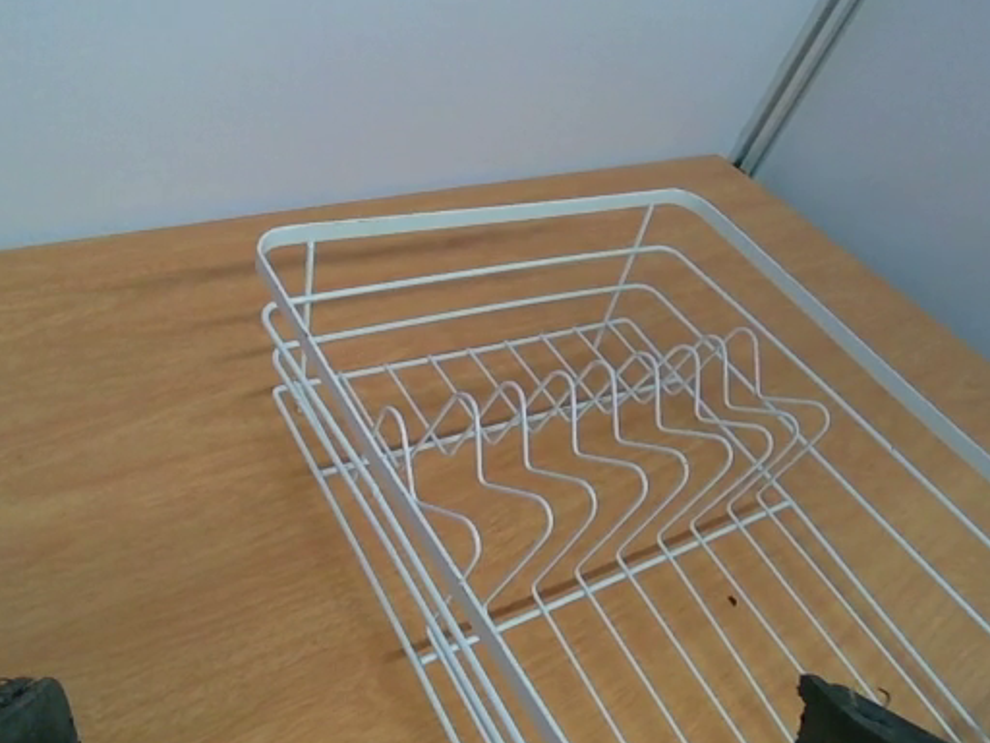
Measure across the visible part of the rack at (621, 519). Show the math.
True span ~ 30.3 cm
Edges: (400, 646), (911, 388)
Span in pixels = sqrt((911 - 400)**2 + (646 - 388)**2) = 572 px
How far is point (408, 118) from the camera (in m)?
0.578
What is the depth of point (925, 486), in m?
0.539
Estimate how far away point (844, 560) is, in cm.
47.1
